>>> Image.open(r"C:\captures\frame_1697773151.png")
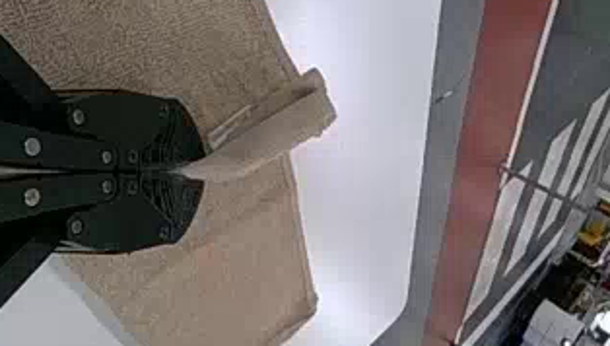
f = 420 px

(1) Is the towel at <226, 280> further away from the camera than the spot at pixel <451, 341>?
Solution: no
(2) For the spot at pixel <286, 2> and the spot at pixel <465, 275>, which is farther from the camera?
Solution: spot at pixel <465, 275>
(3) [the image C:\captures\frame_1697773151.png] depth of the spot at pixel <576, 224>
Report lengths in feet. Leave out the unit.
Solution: 23.6
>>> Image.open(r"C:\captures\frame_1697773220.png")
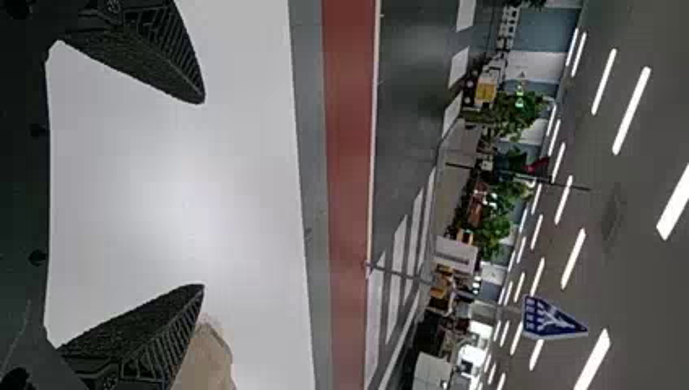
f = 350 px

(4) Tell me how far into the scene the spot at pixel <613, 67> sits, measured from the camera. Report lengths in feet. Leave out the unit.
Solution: 21.6
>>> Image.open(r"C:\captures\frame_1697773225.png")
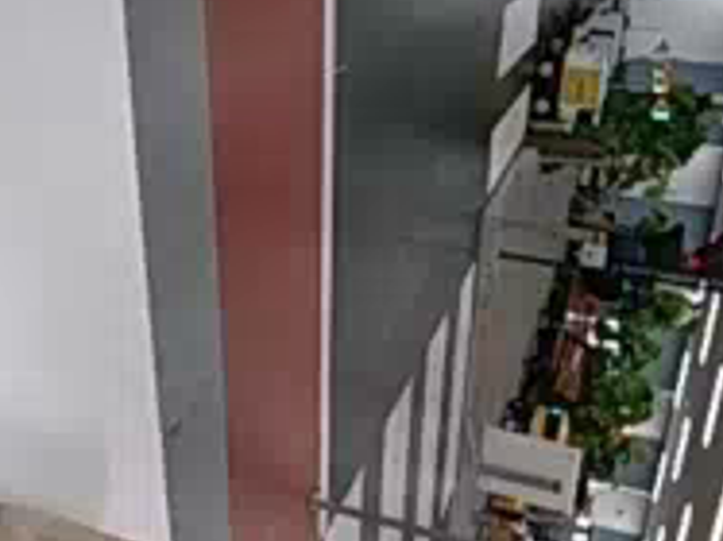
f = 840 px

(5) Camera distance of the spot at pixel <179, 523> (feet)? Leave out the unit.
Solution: 7.8
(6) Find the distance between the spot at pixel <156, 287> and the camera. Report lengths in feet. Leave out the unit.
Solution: 6.7
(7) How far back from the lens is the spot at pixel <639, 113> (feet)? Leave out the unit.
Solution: 30.0
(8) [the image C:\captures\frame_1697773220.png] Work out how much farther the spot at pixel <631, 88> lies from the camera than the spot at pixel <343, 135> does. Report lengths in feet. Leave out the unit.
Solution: 9.2
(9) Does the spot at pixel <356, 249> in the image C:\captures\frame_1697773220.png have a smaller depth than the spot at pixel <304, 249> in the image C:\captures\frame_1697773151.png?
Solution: no
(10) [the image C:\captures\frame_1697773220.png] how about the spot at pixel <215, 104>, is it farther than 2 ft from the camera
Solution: no
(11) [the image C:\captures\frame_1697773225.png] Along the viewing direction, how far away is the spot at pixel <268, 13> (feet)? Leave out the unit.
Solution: 8.0
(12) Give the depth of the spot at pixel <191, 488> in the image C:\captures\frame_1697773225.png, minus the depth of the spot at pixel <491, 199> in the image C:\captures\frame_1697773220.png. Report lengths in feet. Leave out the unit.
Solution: -33.4
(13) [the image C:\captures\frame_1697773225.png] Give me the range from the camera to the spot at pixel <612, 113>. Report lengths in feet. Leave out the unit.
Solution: 30.7
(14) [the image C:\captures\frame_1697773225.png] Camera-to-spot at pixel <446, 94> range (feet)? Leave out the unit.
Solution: 16.2
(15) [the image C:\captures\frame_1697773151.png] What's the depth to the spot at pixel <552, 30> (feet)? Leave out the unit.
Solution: 8.8
